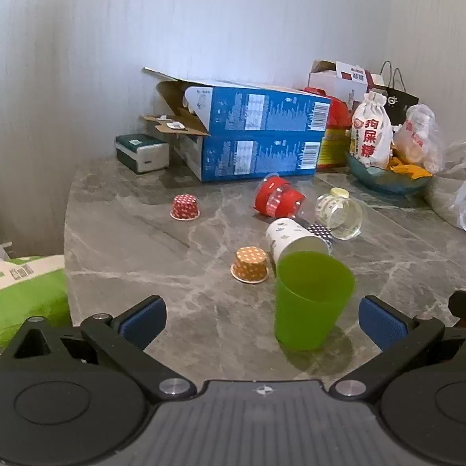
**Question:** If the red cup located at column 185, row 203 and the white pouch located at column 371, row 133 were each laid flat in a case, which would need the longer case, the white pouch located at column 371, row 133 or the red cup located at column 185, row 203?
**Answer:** the white pouch

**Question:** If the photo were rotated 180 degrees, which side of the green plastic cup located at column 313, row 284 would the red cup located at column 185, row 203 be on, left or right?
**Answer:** right

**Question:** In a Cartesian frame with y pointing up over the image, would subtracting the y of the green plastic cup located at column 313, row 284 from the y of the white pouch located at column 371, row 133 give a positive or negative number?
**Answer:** positive

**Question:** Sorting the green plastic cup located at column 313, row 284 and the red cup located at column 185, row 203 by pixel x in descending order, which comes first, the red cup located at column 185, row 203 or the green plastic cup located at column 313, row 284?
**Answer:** the green plastic cup

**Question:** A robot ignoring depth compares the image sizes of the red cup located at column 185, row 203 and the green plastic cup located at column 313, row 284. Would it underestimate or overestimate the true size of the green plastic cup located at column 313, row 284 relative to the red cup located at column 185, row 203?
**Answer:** overestimate

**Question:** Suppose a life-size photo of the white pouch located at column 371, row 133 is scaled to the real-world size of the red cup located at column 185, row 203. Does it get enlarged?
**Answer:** no

